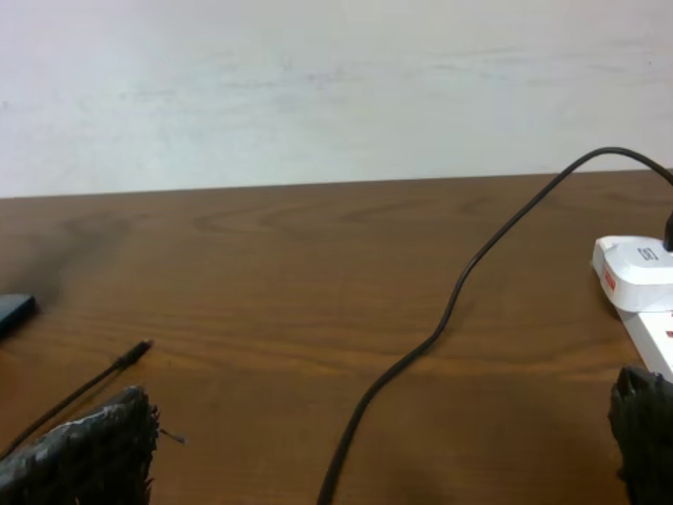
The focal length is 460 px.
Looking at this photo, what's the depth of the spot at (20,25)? 60.7 cm.
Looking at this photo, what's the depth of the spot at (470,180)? 57.7 cm.
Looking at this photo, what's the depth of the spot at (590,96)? 51.1 cm.
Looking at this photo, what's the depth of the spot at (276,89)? 58.0 cm.
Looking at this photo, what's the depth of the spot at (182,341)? 38.6 cm.
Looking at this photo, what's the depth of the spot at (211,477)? 27.3 cm.
